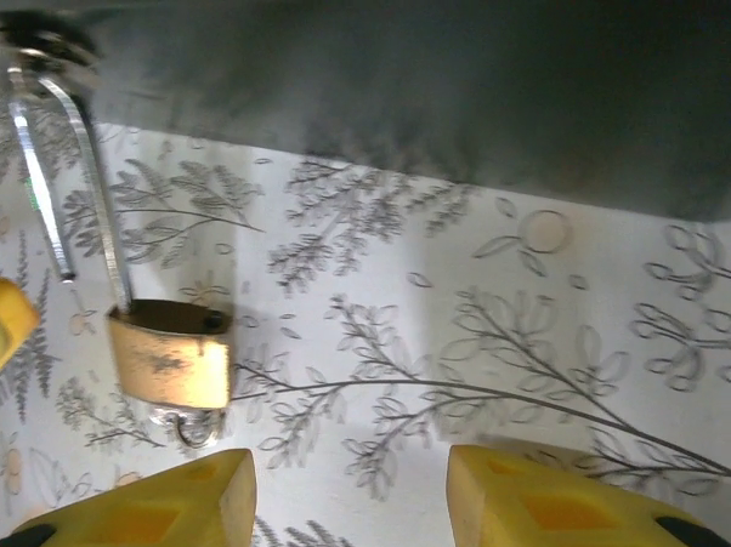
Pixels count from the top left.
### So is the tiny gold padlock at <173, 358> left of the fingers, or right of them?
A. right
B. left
B

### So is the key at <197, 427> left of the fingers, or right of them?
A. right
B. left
B

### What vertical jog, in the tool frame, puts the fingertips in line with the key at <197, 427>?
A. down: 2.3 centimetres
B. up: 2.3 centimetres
A

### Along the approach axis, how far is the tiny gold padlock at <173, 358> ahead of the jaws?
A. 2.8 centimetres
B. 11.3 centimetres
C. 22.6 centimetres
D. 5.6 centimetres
A

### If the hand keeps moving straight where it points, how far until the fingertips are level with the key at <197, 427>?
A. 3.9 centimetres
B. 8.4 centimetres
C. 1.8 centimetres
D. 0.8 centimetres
A

